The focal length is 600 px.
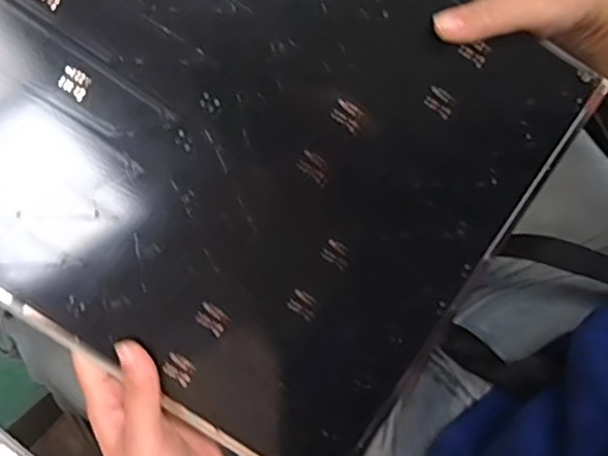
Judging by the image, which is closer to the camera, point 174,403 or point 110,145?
point 110,145

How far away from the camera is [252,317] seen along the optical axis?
1.233 feet

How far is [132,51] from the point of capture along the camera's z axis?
12.91 inches

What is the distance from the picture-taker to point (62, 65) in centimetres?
32.3

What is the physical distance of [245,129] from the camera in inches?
13.82

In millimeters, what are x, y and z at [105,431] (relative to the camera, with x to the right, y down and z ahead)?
(-117, 115, 363)

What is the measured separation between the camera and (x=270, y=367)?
1.257ft

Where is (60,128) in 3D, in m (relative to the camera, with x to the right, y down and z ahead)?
(-0.144, -0.058, 0.333)

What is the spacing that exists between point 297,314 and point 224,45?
166 mm

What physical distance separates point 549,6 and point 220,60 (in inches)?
7.40

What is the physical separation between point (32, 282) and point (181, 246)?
0.090m

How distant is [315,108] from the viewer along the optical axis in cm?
35.3

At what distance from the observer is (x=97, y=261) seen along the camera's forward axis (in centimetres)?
35.2

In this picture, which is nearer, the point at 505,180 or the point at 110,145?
the point at 110,145

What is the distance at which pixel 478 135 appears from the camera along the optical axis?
1.224 ft

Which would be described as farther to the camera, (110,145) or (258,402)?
(258,402)

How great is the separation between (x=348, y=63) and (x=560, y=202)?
26.9cm

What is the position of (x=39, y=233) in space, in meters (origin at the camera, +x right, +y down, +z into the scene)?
(-0.157, 0.003, 0.343)

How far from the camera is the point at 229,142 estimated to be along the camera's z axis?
351 mm

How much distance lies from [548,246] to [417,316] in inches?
5.63

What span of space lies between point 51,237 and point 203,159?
102mm
